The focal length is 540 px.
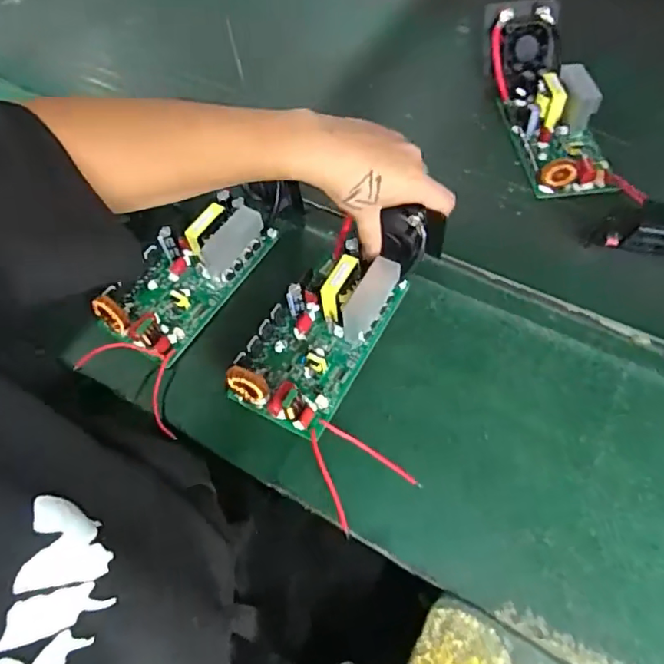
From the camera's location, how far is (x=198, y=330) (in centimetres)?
53.8

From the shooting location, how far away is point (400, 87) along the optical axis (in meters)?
1.130

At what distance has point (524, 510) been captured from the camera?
43.7 centimetres

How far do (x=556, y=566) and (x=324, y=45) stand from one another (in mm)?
1116

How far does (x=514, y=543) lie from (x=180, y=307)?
14.45 inches

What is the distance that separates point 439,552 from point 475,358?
170 millimetres

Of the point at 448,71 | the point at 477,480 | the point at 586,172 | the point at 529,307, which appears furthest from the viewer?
the point at 448,71

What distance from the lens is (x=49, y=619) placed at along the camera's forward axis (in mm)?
212

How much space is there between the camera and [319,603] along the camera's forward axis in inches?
20.82

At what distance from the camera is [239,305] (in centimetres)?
55.6

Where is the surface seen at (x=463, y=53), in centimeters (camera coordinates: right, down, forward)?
(25.6, -54.6, 102.8)

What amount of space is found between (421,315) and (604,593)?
26.3 centimetres

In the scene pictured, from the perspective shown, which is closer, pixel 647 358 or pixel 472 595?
pixel 472 595

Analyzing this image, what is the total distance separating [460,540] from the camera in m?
0.433

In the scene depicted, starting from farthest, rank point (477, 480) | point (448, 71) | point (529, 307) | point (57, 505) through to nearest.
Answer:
point (448, 71)
point (529, 307)
point (477, 480)
point (57, 505)

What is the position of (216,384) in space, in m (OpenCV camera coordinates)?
(-0.110, 0.049, 0.514)

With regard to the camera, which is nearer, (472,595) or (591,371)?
(472,595)

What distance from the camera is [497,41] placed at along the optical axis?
67.0 centimetres

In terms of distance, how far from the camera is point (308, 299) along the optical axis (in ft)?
1.743

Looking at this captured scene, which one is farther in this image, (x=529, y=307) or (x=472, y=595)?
(x=529, y=307)

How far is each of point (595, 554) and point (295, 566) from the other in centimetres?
27.4

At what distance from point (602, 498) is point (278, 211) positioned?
1.340 ft

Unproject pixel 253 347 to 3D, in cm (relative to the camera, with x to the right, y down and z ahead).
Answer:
(-7.4, 1.4, 51.2)
